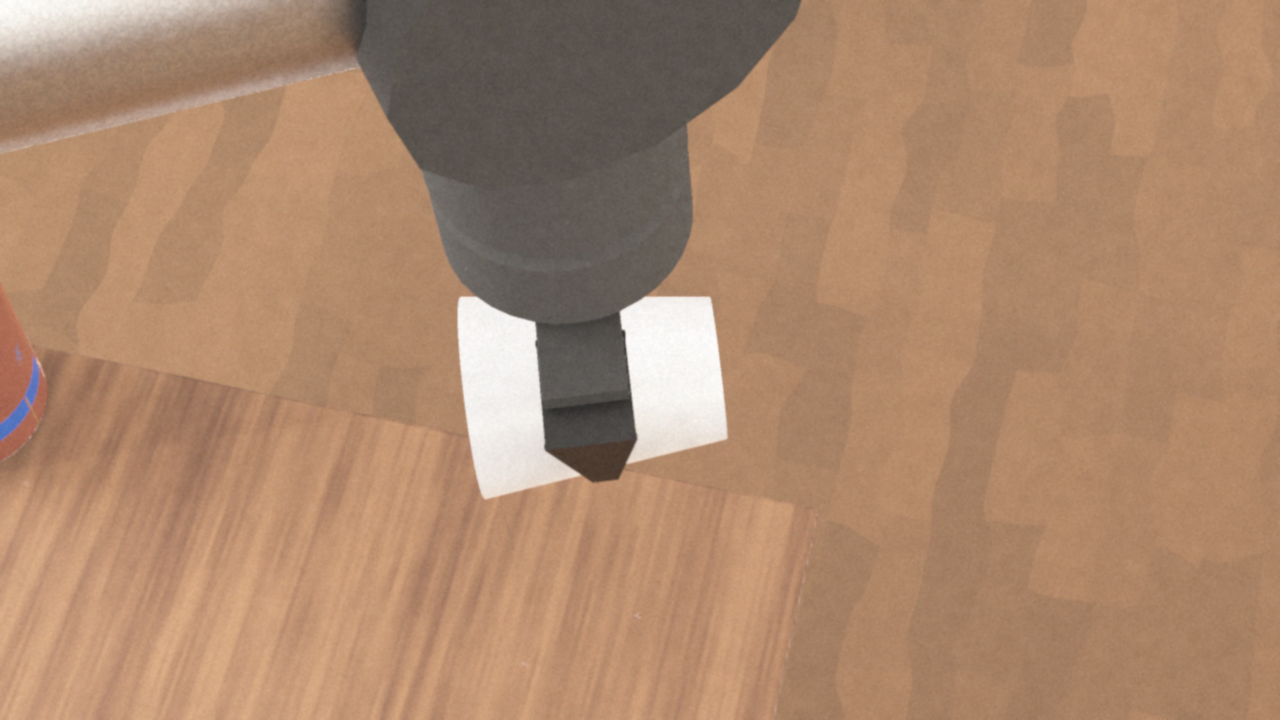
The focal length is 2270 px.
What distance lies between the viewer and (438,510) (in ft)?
3.316

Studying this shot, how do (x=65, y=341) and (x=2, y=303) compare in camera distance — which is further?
(x=65, y=341)

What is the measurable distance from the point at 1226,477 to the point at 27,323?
0.950m

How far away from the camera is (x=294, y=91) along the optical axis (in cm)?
192.3

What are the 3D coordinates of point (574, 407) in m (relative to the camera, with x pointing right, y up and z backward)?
(-0.018, -0.013, -0.622)

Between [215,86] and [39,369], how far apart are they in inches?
23.03

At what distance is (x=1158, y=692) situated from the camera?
5.433 ft

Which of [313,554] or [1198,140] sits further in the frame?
[1198,140]

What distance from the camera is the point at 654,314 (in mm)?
707

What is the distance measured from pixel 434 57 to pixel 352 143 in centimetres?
144.3

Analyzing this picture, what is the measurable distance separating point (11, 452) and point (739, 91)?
1010 mm

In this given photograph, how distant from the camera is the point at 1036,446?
1.755m

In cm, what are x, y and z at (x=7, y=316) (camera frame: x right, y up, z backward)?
(-27.1, 1.9, -97.1)

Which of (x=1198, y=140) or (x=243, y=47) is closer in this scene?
(x=243, y=47)

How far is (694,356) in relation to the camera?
0.700m

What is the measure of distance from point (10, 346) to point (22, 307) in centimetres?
87.3

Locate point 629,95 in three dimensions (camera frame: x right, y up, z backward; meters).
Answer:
(-0.002, 0.060, -0.516)

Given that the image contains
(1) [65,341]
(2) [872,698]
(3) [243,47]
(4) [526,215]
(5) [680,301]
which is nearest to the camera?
(3) [243,47]

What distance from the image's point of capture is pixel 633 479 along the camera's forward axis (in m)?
1.018

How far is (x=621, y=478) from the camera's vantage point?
3.340 feet

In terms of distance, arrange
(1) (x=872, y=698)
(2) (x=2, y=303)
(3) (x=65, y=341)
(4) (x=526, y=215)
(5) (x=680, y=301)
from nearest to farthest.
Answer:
(4) (x=526, y=215)
(5) (x=680, y=301)
(2) (x=2, y=303)
(1) (x=872, y=698)
(3) (x=65, y=341)

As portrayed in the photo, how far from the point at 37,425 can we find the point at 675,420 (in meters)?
0.431

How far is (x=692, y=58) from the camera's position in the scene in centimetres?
51.5
